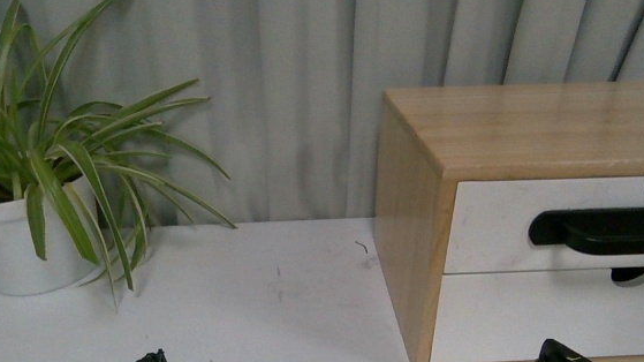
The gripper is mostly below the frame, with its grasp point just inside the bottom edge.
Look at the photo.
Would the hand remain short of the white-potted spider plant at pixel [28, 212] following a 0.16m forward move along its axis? yes
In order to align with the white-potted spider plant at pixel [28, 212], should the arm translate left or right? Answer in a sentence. For the white-potted spider plant at pixel [28, 212], it's left.
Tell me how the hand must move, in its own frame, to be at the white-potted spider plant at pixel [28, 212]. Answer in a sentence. In gripper coordinates, the offset from the fingertips to the white-potted spider plant at pixel [28, 212] is 0.250m to the left, 0.107m down and 0.292m forward.
